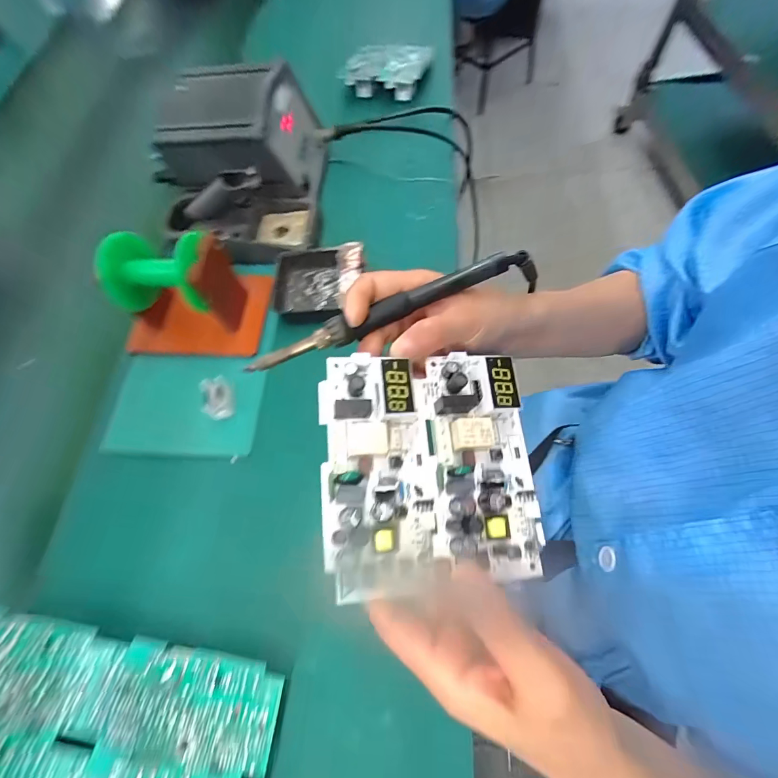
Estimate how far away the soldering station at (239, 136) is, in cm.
42.2
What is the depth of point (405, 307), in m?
0.231
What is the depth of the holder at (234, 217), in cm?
40.4
